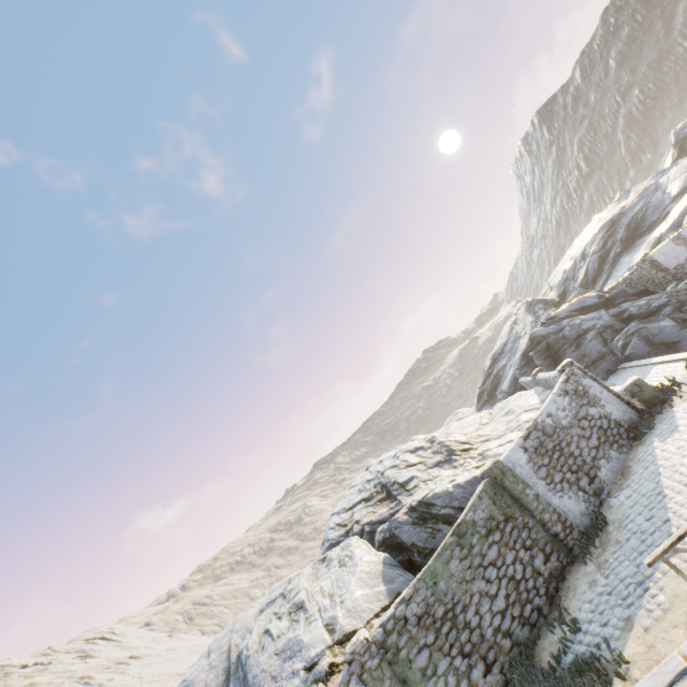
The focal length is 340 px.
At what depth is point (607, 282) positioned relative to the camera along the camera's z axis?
26.5 meters

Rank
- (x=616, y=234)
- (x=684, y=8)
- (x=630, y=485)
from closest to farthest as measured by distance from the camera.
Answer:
(x=630, y=485), (x=616, y=234), (x=684, y=8)

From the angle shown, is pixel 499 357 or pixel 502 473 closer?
pixel 502 473

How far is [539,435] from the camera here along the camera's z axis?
12.0m

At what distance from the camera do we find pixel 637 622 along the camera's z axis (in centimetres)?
686

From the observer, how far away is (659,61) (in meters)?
75.2

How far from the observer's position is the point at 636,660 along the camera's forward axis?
6.31 m

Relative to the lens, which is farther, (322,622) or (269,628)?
(269,628)

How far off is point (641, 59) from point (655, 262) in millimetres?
99980

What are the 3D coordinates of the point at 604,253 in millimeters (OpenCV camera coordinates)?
(21544, -7388, 28312)

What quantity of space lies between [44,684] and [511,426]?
43.8m

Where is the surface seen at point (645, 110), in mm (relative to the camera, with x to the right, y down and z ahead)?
(68231, -52718, 77562)

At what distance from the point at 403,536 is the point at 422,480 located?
5052 mm

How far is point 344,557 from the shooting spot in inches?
525

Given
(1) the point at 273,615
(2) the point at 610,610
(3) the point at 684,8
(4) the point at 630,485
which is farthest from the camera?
(3) the point at 684,8

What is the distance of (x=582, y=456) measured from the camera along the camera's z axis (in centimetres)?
1168

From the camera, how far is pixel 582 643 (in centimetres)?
755

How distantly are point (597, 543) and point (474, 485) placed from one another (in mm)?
3869

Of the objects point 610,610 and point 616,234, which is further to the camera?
point 616,234

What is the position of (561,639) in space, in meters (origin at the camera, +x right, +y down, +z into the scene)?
(5.16, 6.98, 8.11)

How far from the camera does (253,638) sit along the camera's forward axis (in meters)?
11.8

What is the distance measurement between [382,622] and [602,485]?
8222 mm

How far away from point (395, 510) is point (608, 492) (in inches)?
341
